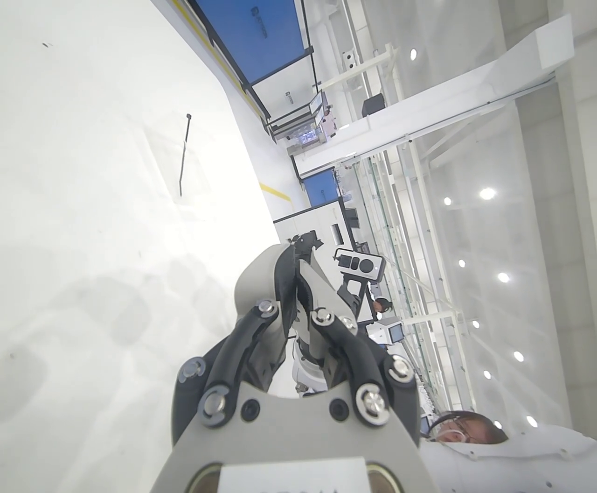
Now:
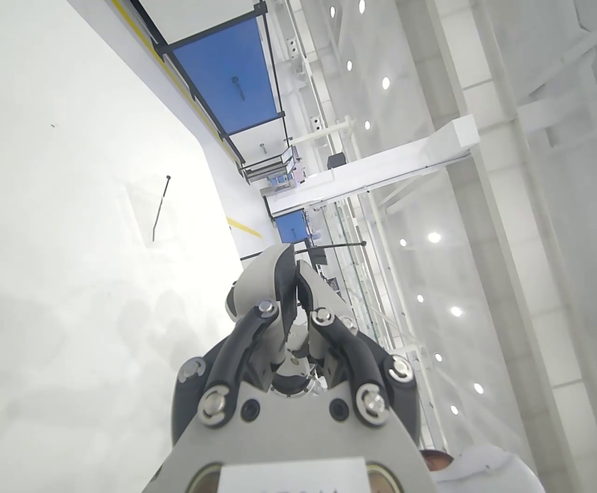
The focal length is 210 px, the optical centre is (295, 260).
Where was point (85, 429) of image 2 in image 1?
[122, 402]
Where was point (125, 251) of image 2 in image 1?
[149, 206]
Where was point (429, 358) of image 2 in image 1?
[465, 324]
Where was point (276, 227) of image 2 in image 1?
[305, 190]
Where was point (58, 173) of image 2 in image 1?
[58, 106]
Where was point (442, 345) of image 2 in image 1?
[482, 312]
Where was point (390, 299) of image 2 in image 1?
[427, 264]
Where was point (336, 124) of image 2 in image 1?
[373, 57]
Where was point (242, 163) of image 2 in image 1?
[267, 118]
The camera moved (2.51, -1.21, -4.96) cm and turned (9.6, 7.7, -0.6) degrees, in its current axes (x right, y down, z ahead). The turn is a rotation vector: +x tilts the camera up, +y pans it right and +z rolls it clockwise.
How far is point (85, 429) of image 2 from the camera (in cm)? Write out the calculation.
Match in image 1: (122, 402)
Lens distortion: too large to triangulate
Estimated depth ~ 16.3 cm
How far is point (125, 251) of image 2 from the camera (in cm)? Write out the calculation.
Match in image 1: (149, 206)
Lens distortion: small
With the camera's turn undone = (149, 206) rotated by (-9.6, -7.7, 0.6) degrees = (109, 237)
Shift in x = 109 - 125 = -16 px
Pixels from centre = 109 - 295 = -186 px
Depth = (focal length * move right - pixels from centre * move ahead) / shift = (210 * 2.51 - (-186) * (-4.96)) / (-16) = (527.1 - 922.56) / (-16) = -395.46 / (-16) = 24.7 cm
